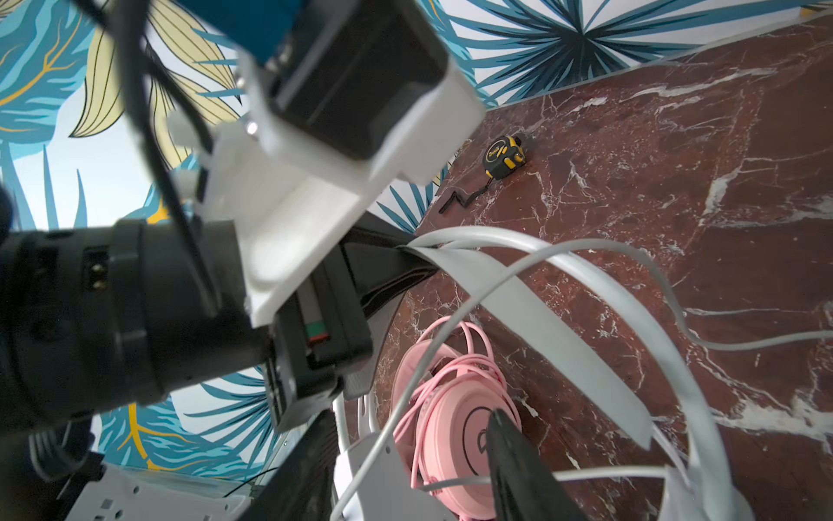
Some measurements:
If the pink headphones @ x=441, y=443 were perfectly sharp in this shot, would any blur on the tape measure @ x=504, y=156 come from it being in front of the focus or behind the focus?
behind the focus
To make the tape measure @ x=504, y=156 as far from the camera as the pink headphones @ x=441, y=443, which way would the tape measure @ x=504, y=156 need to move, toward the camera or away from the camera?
toward the camera
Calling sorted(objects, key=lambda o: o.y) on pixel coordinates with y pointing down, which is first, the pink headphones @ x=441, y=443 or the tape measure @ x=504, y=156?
the tape measure
